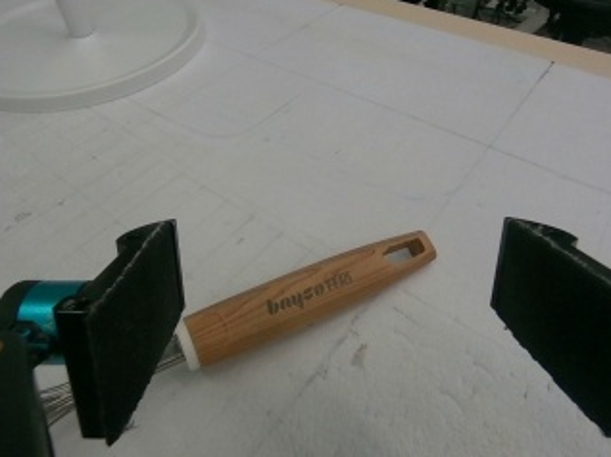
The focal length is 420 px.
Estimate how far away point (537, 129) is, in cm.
26.6
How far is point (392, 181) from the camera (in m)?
0.238
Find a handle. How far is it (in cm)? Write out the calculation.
Pixel: (310, 294)
Endpoints: (181, 348), (431, 243)
Span in pixels = sqrt((431 - 181)^2 + (348 - 243)^2) = 271 px
Actual span: about 11.8 cm
Depth = focal length * actual span / span in pixels = 420 * 11.8 / 271 = 18.3 cm
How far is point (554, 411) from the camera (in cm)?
15.4
